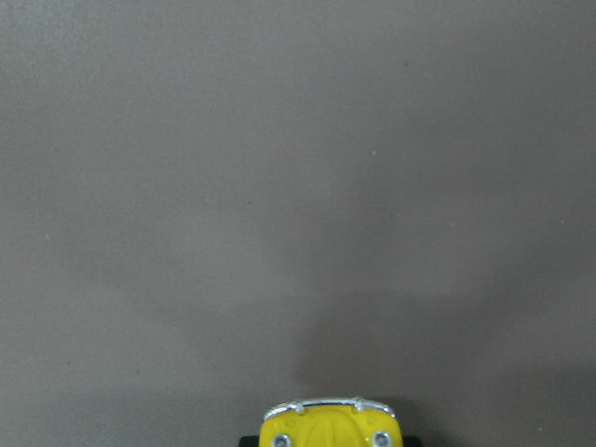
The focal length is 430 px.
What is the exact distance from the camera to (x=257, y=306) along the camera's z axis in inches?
6.61

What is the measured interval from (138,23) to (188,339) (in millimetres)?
120

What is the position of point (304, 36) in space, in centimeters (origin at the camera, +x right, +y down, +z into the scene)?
(0.2, -6.9, 15.7)

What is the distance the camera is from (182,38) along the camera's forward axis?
0.158m

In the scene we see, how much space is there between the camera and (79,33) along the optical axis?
158 mm

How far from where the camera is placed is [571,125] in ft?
0.524

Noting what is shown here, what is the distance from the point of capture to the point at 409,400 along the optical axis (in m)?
0.172

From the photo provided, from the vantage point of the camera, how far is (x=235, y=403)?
172mm

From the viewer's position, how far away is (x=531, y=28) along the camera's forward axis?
15.6cm

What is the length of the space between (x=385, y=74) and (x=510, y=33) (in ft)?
0.157

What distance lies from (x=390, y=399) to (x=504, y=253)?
72 mm

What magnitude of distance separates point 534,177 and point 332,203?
2.99 inches

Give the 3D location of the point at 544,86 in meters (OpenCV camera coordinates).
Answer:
(0.091, -0.051, 0.159)

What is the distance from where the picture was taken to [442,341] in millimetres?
169

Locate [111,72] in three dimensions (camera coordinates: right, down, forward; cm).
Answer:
(-6.9, -5.7, 15.9)

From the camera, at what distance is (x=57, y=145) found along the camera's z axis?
162 millimetres

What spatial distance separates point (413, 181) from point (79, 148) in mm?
126

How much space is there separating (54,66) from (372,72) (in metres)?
0.117
